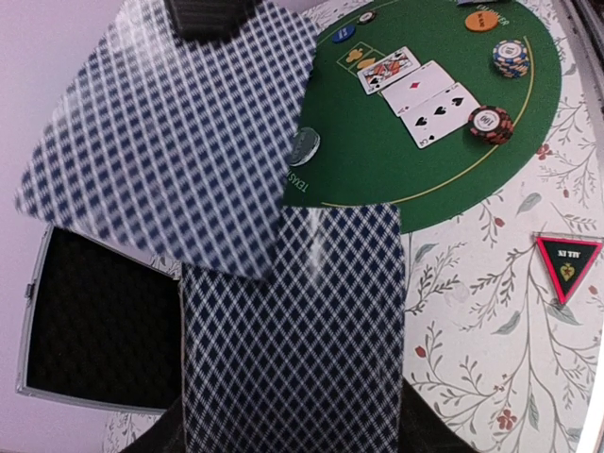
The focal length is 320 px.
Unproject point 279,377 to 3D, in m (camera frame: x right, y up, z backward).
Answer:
(-0.005, -0.036, -0.069)

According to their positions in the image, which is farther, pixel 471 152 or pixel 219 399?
pixel 471 152

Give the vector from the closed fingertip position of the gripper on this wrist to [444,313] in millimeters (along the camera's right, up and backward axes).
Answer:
(123, -26, -154)

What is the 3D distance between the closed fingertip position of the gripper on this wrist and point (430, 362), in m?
0.192

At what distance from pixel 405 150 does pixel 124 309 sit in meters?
0.385

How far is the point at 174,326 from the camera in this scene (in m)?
0.412

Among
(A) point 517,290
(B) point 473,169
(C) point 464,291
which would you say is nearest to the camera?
(A) point 517,290

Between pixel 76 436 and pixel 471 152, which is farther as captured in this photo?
pixel 76 436

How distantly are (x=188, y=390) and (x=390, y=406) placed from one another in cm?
4.7

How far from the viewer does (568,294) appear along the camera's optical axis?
0.184 m

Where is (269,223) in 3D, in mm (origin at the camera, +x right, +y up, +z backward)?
(-7, 0, -78)

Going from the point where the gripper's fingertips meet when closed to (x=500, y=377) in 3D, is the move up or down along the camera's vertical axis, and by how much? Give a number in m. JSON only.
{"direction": "down", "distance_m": 0.068}

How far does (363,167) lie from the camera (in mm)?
364

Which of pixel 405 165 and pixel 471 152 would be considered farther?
pixel 405 165

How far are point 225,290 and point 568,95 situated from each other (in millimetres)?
366

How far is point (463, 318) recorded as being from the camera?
0.235m

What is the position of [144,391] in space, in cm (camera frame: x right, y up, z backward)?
(-18.1, -19.8, -31.2)

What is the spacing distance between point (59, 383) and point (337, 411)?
30.7 cm

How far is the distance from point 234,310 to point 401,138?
32.7 centimetres

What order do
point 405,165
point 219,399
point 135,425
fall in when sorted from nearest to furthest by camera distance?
point 219,399 → point 405,165 → point 135,425

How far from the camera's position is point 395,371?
0.069 meters

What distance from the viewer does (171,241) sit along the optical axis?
0.217ft

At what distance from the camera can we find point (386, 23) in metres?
0.453

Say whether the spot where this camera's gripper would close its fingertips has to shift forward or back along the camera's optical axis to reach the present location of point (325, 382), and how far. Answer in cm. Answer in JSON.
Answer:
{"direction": "back", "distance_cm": 2.5}

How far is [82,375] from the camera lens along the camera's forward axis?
0.254 m

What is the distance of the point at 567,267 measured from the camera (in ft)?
0.630

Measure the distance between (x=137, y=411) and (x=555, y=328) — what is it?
0.407 m
